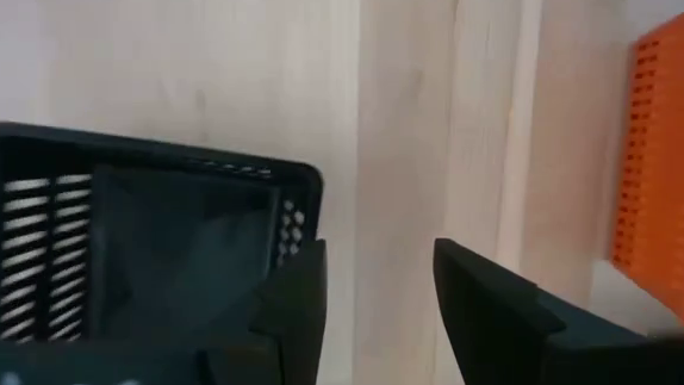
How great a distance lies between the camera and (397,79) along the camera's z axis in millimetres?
193

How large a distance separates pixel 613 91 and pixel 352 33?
0.147 metres

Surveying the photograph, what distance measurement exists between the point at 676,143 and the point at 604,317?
0.105 meters

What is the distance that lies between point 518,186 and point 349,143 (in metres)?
0.095

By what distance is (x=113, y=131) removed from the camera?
178mm

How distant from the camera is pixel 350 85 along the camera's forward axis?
0.625 ft

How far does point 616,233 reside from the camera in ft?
0.714

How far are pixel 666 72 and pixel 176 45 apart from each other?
0.235m

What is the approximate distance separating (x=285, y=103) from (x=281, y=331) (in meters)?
0.140

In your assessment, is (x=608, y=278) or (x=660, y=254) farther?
(x=608, y=278)

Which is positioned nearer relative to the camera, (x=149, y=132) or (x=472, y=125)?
(x=149, y=132)

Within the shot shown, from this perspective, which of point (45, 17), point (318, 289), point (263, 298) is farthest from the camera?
point (45, 17)

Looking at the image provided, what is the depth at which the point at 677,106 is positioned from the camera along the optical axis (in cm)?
18.0

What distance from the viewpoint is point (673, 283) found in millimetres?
182

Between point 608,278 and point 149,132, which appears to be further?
point 608,278

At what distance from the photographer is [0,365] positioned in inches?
1.30

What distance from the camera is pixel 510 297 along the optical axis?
72 mm

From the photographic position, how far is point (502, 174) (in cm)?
20.6

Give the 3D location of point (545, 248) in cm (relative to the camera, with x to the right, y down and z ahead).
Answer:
(11.3, 3.1, 21.3)

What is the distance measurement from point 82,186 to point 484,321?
172 millimetres

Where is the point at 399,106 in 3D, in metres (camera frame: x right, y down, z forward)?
(0.029, -0.043, 0.195)

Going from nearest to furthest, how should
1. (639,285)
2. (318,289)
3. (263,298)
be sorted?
(263,298)
(318,289)
(639,285)

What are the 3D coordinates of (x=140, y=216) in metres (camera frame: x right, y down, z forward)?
(-0.095, 0.011, 0.179)
